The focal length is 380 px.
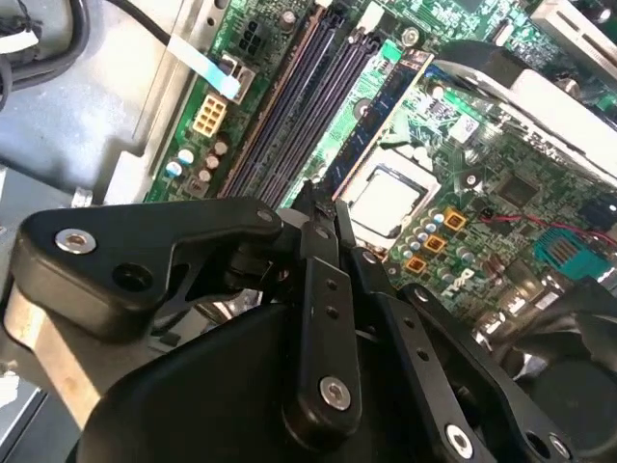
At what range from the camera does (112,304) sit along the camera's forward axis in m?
0.063

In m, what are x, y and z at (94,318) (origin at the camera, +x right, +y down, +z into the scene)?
(-0.036, 0.015, 0.064)

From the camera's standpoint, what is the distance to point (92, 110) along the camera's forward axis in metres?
0.208

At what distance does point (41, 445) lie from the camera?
7.88 inches

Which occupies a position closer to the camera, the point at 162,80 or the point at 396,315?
the point at 396,315

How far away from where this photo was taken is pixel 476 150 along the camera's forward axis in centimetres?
21.0

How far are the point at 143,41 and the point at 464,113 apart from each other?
0.170m

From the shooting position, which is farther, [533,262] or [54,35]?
[533,262]

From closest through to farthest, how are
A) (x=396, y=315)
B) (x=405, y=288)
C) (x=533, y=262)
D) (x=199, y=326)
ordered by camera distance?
(x=396, y=315)
(x=405, y=288)
(x=533, y=262)
(x=199, y=326)

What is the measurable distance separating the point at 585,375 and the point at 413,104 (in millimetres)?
153

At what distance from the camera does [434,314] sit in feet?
0.359

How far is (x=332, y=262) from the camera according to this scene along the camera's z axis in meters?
0.107

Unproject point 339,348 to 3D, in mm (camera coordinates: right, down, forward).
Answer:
(6, 23, 74)

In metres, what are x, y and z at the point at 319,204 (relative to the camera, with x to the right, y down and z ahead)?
(0.005, -0.010, 0.146)

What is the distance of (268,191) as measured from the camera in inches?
8.31

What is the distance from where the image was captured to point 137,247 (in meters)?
0.076

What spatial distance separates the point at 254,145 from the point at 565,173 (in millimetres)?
178

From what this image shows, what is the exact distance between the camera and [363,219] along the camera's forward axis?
0.736 feet

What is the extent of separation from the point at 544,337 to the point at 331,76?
6.84 inches

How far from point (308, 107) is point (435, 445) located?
160 millimetres

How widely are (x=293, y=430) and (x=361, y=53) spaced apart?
166 mm

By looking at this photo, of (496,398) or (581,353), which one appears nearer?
(496,398)

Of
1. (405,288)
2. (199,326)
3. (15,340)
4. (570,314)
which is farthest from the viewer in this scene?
(199,326)
